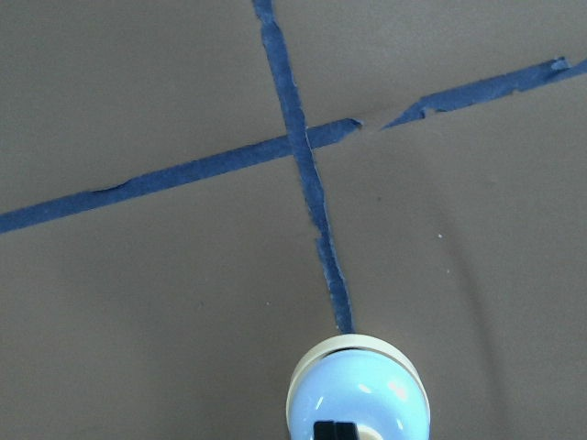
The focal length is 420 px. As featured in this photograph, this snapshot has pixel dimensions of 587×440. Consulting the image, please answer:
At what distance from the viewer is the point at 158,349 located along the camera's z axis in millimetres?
213

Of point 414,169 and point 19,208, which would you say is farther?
point 19,208

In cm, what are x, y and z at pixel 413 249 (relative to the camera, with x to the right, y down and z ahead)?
(5.6, 1.5, 20.0)

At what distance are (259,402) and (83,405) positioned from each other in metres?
0.092

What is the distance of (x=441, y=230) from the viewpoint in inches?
7.80

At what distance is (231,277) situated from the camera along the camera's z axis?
8.23 inches

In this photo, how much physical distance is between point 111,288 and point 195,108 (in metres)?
0.100

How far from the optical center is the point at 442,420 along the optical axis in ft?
0.654

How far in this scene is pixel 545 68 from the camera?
0.630 ft

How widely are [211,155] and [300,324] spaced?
3.67 inches

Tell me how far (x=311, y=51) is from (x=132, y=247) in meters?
0.131

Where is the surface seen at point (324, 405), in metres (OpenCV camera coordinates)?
(0.012, 0.075, 0.171)

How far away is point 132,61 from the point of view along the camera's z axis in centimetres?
21.2

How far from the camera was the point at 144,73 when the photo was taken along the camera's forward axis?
21.2cm

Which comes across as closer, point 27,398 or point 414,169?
point 414,169

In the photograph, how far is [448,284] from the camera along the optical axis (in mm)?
198

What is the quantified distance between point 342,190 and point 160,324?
0.113 metres

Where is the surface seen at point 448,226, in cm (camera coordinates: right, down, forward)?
(7.2, 0.4, 19.8)

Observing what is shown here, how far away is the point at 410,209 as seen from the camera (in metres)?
0.199

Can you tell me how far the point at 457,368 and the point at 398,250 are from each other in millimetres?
61
